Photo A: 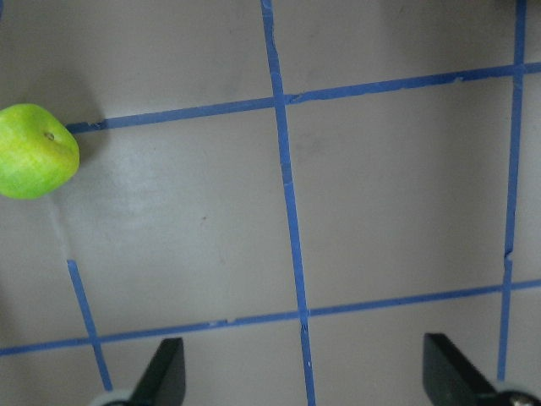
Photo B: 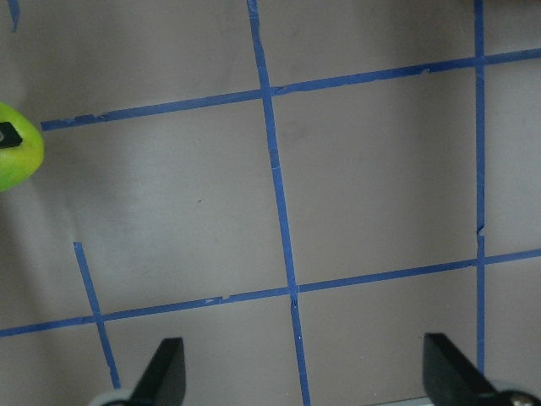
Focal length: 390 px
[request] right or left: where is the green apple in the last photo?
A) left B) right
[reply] A
